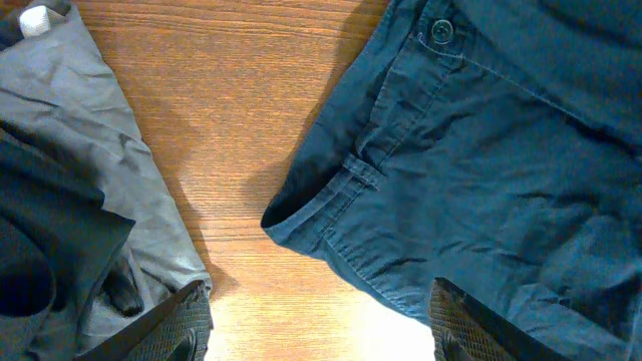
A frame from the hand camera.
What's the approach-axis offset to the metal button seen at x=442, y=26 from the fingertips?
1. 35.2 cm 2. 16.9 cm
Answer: 2. 16.9 cm
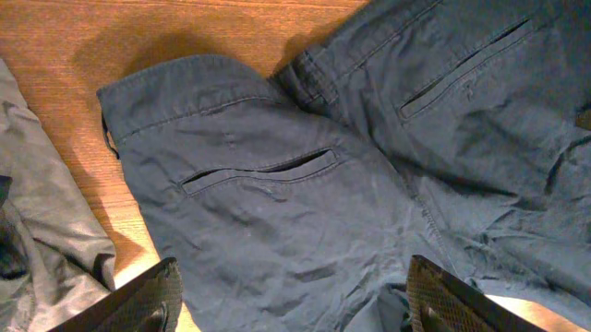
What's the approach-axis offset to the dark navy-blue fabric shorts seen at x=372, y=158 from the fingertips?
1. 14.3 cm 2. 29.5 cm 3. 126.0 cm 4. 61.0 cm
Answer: 1. 14.3 cm
